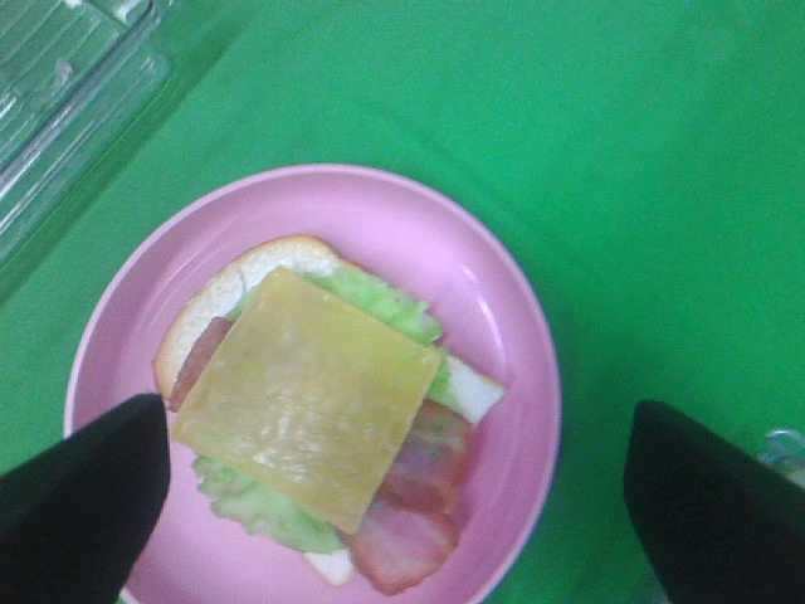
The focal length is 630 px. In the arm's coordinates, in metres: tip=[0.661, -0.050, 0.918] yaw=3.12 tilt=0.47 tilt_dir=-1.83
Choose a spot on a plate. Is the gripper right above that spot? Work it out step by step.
Plate: at (384, 220)
Where the gripper would land: (352, 383)
Error right in the image ≈ 0.016 m
Error up in the image ≈ 0.076 m
Image right, in the arm's axes = (cos(yaw), sin(yaw)) = (cos(3.12), sin(3.12)) = (-1.000, 0.022)
Image up, in the arm's axes = (-sin(yaw), cos(yaw)) = (-0.022, -1.000)
Move = error right × image right + error up × image up = 0.016 × (-1.000, 0.022) + 0.076 × (-0.022, -1.000) = (-0.018, -0.076) m
New position = tip + move = (0.661, -0.050) + (-0.018, -0.076) = (0.643, -0.126) m
Length of the move = √((-0.018)² + (-0.076)²) = 0.078 m
Lined up (within 0.02 m)? 0.078 ≥ 0.02, so no
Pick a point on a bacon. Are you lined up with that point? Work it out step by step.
Bacon: at (400, 546)
Where the gripper would land: (352, 383)
Error right in the image ≈ 0.020 m
Error up in the image ≈ -0.066 m
Image right, in the arm's axes = (cos(yaw), sin(yaw)) = (cos(3.12), sin(3.12)) = (-1.000, 0.022)
Image up, in the arm's axes = (-sin(yaw), cos(yaw)) = (-0.022, -1.000)
Move = error right × image right + error up × image up = 0.020 × (-1.000, 0.022) + (-0.066) × (-0.022, -1.000) = (-0.019, 0.066) m
New position = tip + move = (0.661, -0.050) + (-0.019, 0.066) = (0.642, 0.016) m
Length of the move = √((-0.019)² + 0.066²) = 0.069 m
Lined up (within 0.02 m)? 0.069 ≥ 0.02, so no
